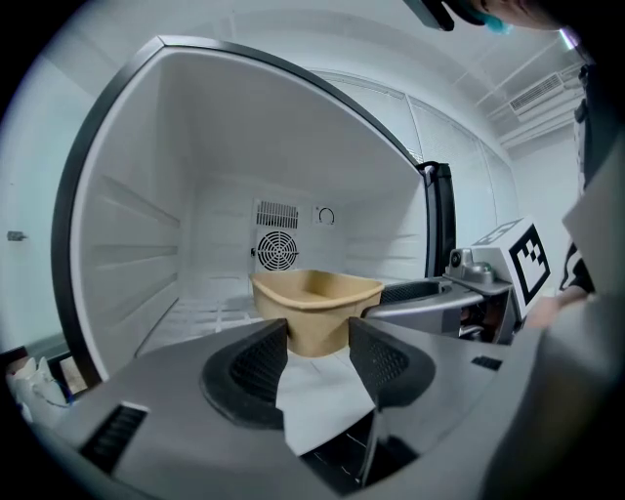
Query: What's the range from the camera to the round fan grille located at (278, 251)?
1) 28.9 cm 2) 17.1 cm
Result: 1)
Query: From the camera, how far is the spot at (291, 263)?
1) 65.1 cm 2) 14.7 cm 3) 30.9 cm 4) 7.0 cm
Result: 3)
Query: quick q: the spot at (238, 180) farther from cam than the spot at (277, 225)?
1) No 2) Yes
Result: 1)
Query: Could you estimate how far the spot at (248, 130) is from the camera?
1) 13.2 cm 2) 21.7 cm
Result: 1)
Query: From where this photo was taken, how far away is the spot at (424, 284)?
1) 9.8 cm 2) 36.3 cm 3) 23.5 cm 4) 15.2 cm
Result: 4)
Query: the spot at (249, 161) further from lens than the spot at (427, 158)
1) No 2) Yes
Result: 1)
